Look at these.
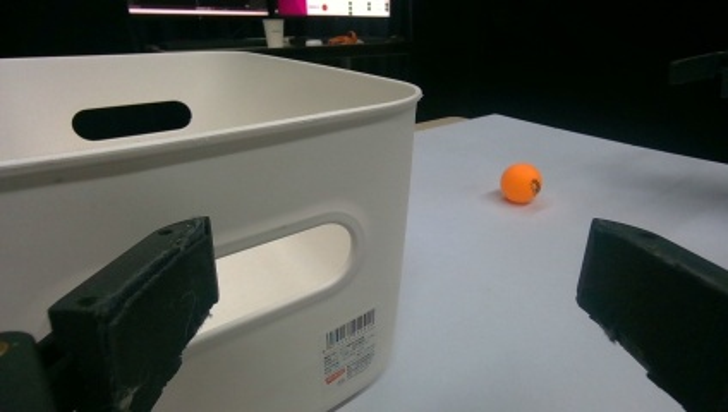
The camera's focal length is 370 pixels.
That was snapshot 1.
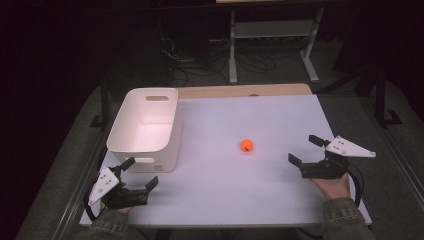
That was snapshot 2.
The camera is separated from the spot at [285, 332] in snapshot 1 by 0.147 metres.
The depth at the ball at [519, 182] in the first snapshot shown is 0.377 metres.
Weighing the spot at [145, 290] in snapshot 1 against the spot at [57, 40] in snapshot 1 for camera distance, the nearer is the spot at [145, 290] in snapshot 1.
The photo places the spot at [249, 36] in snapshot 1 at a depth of 1.424 metres.
